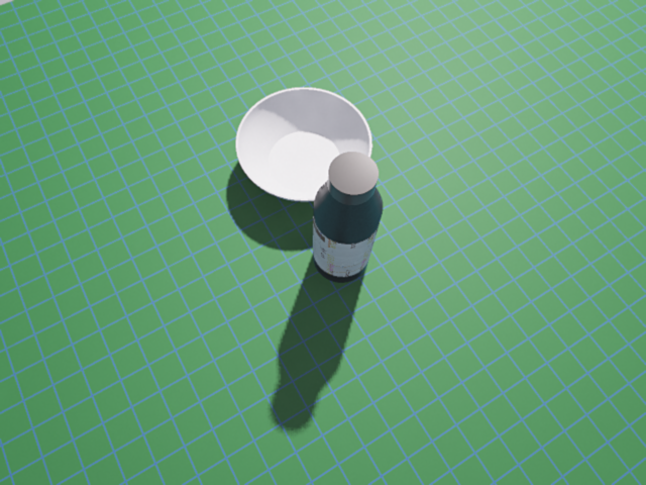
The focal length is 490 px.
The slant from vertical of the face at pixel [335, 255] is 0 degrees.
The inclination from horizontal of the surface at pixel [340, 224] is 68 degrees.
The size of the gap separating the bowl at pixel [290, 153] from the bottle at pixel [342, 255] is 1.6 cm.
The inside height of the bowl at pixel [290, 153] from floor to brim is 3.1 cm.
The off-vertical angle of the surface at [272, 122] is 42 degrees.
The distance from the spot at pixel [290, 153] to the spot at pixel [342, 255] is 14.1 cm.
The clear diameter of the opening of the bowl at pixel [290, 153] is 11.2 cm.
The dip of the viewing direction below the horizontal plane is 66 degrees.
